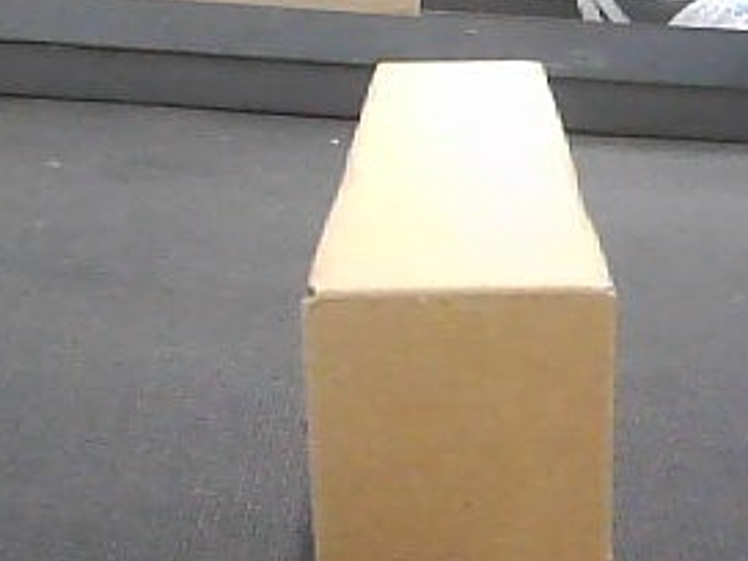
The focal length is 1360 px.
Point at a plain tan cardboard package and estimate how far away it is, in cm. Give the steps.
Pixel: (460, 309)
Edges: (306, 356), (614, 356)
Apparent size = 614 - 306 = 308 px
True size: about 5.1 cm
Distance = focal length * true size / apparent size = 1360 * 5.1 / 308 = 22.5 cm
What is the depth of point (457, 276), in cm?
22.6
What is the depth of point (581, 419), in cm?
23.0
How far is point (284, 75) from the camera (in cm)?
97.6
